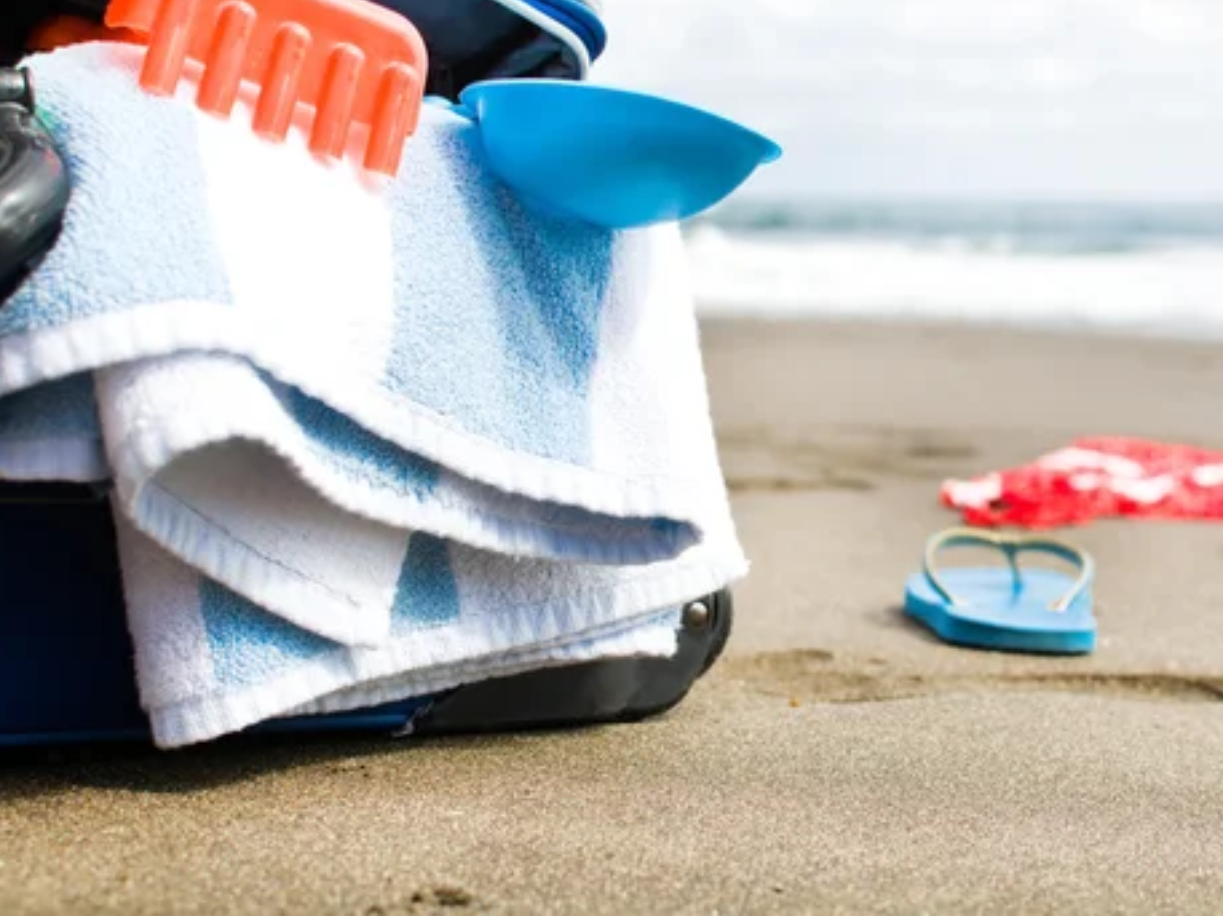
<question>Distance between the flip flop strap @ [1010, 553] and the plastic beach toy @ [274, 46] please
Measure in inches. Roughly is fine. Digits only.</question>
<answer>21</answer>
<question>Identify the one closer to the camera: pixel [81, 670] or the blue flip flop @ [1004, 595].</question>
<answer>pixel [81, 670]</answer>
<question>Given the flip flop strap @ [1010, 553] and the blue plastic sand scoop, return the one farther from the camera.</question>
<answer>flip flop strap</answer>
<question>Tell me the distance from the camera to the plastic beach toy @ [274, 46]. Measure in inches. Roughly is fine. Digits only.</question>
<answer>33</answer>
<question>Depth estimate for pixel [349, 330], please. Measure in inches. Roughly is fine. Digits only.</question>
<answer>32</answer>
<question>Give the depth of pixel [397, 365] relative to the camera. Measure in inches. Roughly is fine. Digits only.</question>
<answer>32</answer>
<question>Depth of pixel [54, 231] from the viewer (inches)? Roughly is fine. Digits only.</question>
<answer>30</answer>
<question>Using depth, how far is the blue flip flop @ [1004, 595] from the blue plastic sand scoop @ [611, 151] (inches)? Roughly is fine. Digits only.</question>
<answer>18</answer>
